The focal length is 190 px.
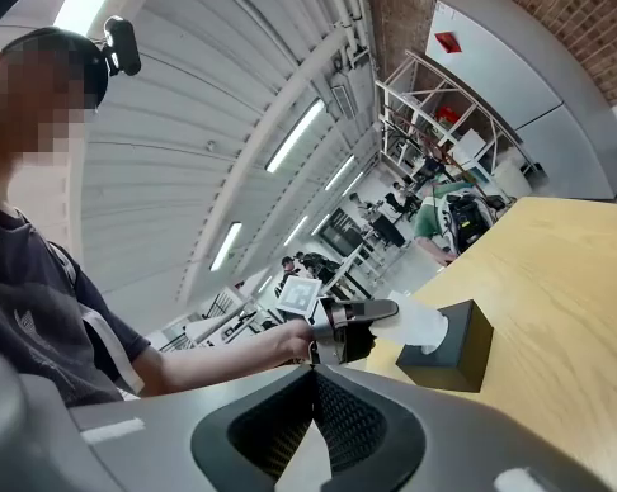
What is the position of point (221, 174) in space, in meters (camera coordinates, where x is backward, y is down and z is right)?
(-2.438, -0.984, -1.168)

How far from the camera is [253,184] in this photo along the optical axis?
3.126 metres

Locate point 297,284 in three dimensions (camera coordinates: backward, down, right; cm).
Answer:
(-31.8, 6.5, -1.8)

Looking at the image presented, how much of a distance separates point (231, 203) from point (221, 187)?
0.922ft

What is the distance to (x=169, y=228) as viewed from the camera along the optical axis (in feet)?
7.543

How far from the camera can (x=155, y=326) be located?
3266 mm

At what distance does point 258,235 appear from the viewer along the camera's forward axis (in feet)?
14.849

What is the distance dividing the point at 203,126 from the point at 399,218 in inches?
176.53

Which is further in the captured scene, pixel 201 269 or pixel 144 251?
pixel 201 269

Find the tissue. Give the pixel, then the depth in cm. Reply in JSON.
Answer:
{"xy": [419, 318], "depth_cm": 25.0}

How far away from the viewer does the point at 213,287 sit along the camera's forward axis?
4308 millimetres

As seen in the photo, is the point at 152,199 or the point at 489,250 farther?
the point at 152,199

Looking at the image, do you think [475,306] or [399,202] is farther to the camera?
[399,202]

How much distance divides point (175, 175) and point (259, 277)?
3246 mm

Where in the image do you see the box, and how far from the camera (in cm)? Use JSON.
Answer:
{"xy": [450, 344], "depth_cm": 19.6}

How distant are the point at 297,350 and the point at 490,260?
17.95 inches

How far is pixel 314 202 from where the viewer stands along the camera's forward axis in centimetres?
477.3

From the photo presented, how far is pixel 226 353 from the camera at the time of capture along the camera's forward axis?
0.898 feet

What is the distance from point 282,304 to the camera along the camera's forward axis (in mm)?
301
